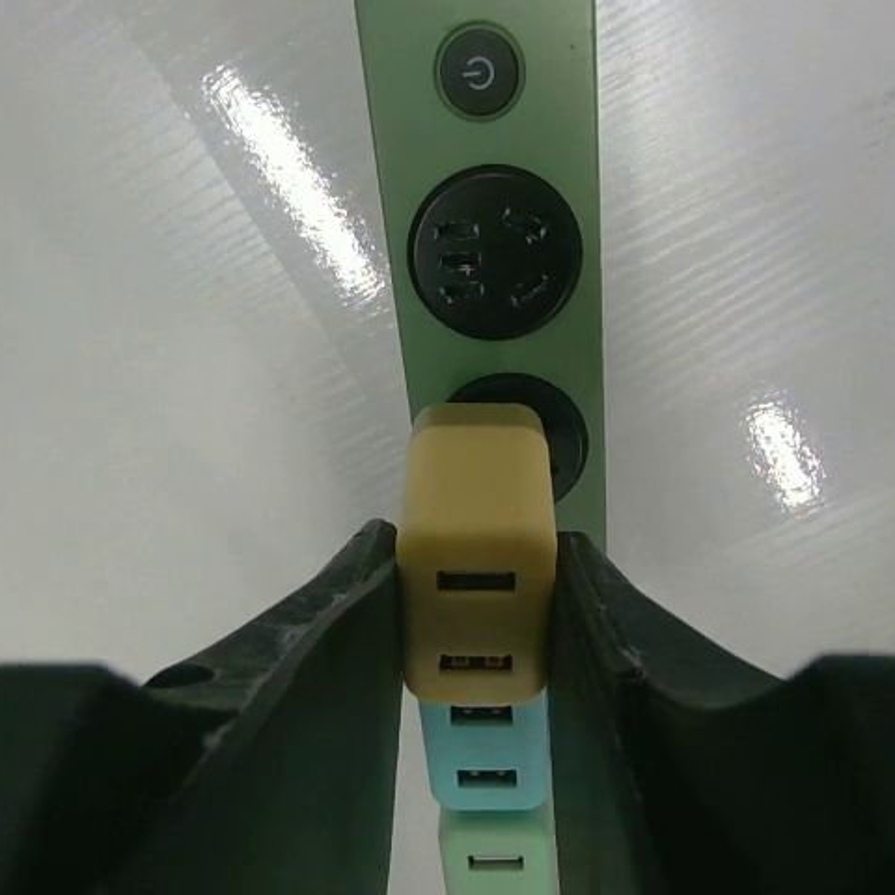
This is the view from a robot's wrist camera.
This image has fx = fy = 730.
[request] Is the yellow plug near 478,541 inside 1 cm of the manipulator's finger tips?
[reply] no
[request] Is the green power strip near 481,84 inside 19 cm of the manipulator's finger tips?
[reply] yes
